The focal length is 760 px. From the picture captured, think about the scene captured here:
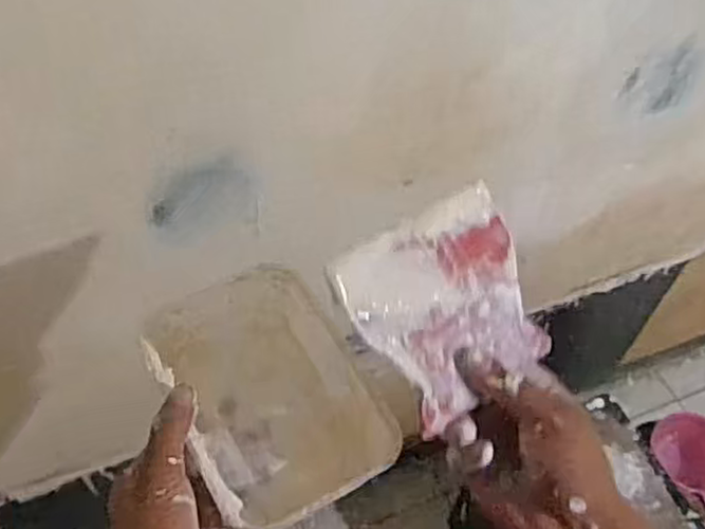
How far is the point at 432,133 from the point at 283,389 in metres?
0.381

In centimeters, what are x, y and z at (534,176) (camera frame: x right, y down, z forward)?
(21.4, -10.4, 89.1)

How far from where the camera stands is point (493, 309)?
0.434 meters

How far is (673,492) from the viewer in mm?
1181

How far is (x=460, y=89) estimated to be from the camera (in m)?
0.760

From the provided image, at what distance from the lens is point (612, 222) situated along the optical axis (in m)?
1.117

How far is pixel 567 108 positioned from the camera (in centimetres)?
82.4

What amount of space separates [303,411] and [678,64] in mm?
626

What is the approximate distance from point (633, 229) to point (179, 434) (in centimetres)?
91.1

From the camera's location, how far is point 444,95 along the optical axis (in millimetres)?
763

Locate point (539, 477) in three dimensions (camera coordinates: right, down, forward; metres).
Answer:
(0.100, 0.114, 0.406)

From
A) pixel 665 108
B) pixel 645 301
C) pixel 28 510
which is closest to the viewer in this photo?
pixel 665 108

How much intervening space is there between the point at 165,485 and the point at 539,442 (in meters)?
0.209

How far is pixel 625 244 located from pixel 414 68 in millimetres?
595

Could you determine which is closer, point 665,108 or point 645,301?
point 665,108

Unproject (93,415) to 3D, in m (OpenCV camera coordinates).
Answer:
(-0.320, 0.186, 0.931)

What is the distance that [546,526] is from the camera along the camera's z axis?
0.411 metres

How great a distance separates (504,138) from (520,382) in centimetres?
46.3

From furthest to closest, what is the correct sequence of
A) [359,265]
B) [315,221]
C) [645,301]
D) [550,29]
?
[645,301]
[315,221]
[550,29]
[359,265]

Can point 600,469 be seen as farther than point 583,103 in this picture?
No

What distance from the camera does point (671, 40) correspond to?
81.3 centimetres

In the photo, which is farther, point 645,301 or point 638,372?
point 638,372

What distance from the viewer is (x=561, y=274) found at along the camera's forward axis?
115.4 cm
